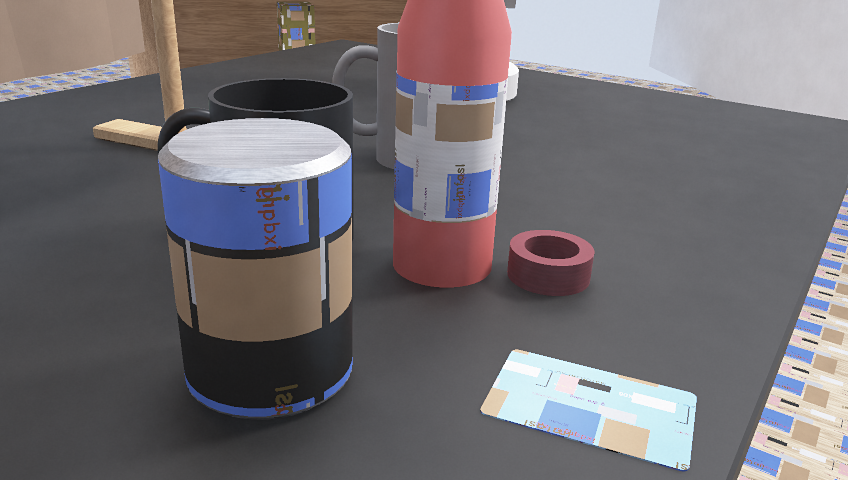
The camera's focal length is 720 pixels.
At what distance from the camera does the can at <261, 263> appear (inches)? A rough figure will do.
The can at <261, 263> lies at roughly 10 inches from the camera.
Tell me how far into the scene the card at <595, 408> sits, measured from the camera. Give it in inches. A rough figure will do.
Along the camera's viewing axis, the card at <595, 408> is 12 inches out.
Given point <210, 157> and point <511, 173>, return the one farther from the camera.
Ranking point <210, 157> and point <511, 173> by depth, the farther comes out as point <511, 173>.
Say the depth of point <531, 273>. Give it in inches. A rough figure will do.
Measured from the camera, point <531, 273> is 16 inches away.
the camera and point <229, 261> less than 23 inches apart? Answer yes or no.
Yes.
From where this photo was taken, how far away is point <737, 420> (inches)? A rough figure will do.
In camera coordinates, point <737, 420> has a depth of 12 inches.
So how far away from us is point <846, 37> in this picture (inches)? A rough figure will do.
The estimated depth of point <846, 37> from the camera is 128 inches.
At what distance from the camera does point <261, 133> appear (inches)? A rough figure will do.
Point <261, 133> lies at roughly 11 inches from the camera.
